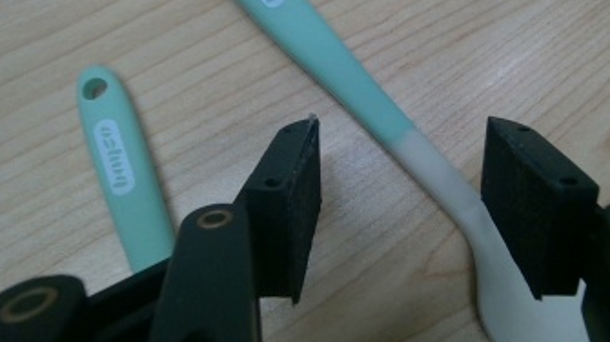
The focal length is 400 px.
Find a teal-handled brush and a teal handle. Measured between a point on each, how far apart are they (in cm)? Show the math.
Teal-handled brush: pixel (525, 321), depth ≈ 10.7 cm
Teal handle: pixel (119, 151), depth ≈ 11.3 cm
Gap across the image ≈ 12.4 cm
Depth gap = 11.3 - 10.7 = 0.6 cm
Distance = sqrt(gap across the image^2 + depth gap^2) = sqrt(12.4^2 + 0.6^2) = 12.4 cm
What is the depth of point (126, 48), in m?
0.131
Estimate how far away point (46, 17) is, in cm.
13.5
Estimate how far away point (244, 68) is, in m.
0.129
